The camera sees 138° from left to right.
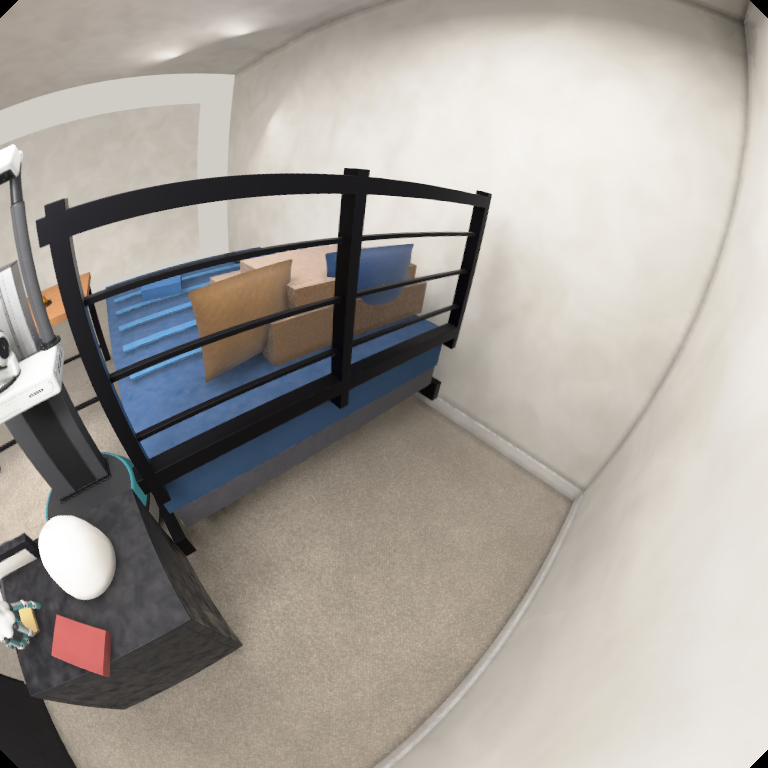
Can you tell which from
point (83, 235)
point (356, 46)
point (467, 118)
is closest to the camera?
point (467, 118)

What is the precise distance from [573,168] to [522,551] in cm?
175.8

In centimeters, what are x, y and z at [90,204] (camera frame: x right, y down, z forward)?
(-48.6, -29.7, 30.7)

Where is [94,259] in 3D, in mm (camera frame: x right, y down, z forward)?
(-4498, -1934, 3240)

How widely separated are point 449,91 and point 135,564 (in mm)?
2285

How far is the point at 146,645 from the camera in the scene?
0.410m

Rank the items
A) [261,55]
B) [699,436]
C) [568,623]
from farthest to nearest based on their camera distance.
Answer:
[261,55]
[568,623]
[699,436]

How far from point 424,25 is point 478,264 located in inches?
60.32

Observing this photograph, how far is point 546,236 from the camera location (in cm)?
120.4

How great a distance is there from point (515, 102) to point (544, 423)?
1.641 metres

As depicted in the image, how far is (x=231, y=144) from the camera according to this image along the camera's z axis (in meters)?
2.701

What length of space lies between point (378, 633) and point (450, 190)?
1.653 meters

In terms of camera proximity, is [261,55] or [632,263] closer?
[632,263]

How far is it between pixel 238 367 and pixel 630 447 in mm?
1670

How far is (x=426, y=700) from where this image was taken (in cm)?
74.1

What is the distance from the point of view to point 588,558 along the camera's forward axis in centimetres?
78.8

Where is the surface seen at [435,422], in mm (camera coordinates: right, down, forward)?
(323, 241, 1977)

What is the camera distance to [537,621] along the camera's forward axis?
77.0 cm

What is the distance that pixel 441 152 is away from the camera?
1.351m

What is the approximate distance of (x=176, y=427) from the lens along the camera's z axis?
2.777 ft

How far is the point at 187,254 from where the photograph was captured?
14.767 feet

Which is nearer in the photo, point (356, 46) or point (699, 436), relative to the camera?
point (699, 436)

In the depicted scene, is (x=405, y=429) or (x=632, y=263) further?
(x=405, y=429)
